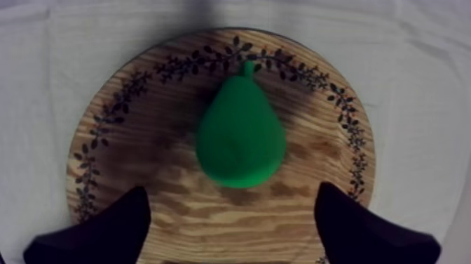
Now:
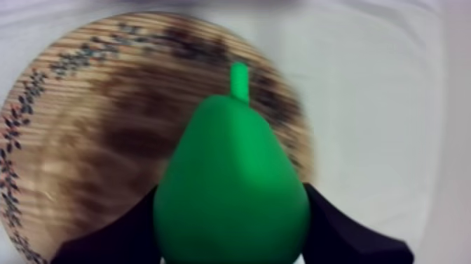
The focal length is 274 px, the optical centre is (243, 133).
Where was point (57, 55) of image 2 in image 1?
[166, 57]
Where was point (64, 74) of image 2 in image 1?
[170, 77]
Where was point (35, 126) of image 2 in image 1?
[129, 125]
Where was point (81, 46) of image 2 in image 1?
[192, 53]
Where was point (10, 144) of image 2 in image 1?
[95, 140]
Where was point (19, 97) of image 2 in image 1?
[114, 93]
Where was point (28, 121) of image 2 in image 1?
[122, 119]
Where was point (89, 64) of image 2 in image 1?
[197, 71]
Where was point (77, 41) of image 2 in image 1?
[189, 47]
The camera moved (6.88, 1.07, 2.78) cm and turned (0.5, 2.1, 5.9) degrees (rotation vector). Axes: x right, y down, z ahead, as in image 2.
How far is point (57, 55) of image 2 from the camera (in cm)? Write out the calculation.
In image 1: (166, 57)
Lens distortion: too large to triangulate
Estimated depth ≈ 16.6 cm
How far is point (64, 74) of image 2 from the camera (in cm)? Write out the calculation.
In image 1: (170, 77)
Lens distortion: too large to triangulate
Estimated depth ≈ 17.2 cm
